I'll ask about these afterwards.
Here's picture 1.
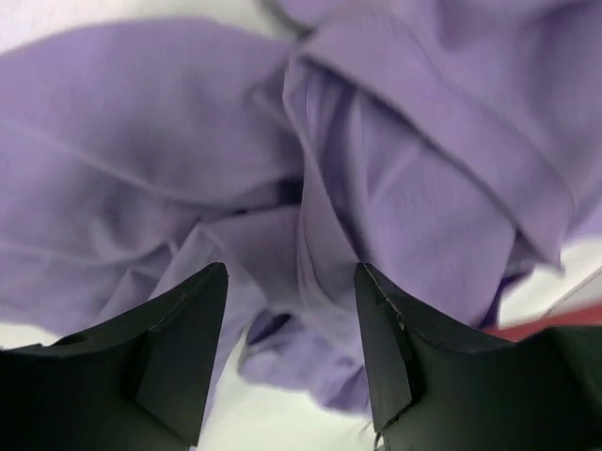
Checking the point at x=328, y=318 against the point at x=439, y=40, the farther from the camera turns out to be the point at x=328, y=318.
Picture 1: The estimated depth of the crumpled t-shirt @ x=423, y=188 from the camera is 6.2 in.
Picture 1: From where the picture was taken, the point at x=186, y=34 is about 5.5 in away.
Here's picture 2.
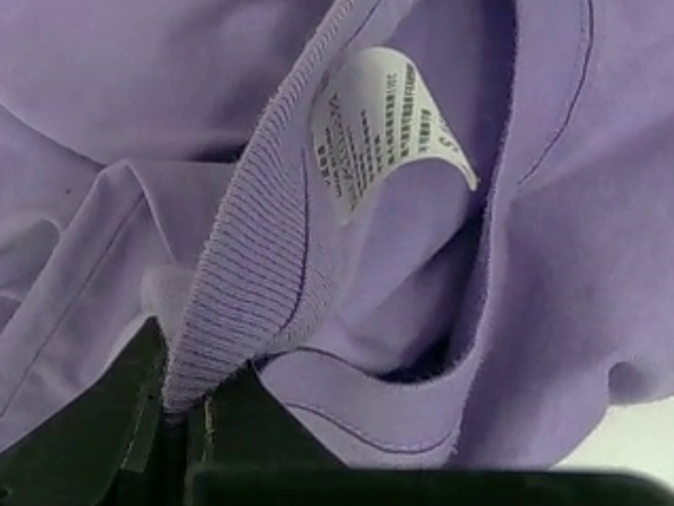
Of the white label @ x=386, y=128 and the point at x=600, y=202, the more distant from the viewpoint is the point at x=600, y=202.
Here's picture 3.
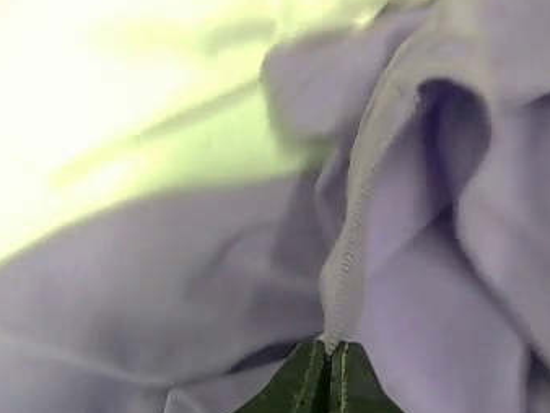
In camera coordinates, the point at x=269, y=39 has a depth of 9.8 in.
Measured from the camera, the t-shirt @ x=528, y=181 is 8.0 in away.
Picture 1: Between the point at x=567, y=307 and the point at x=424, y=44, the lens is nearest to the point at x=424, y=44.
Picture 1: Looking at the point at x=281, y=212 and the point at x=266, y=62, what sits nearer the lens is the point at x=266, y=62.
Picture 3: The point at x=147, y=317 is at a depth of 10.6 in.
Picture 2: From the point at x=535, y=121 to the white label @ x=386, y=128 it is 3.3 in.
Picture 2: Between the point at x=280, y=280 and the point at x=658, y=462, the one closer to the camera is the point at x=280, y=280.
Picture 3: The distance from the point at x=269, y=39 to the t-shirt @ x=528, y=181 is 4.3 in.
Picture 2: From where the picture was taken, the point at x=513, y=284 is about 7.7 in away.
